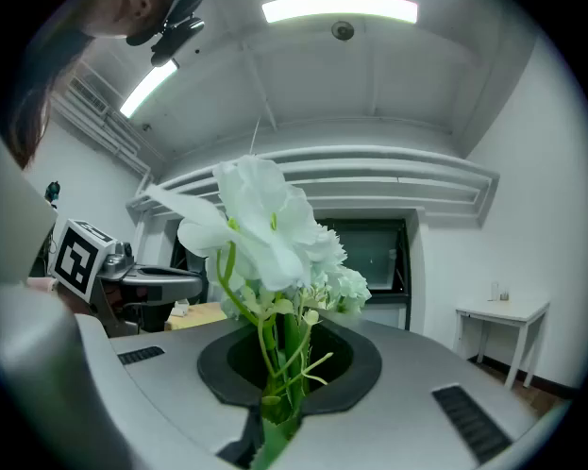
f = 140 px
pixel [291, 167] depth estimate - 1.19 m
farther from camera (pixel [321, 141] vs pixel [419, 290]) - Pixel [321, 141]
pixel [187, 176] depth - 1.24 m
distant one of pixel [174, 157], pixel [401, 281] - Pixel [174, 157]
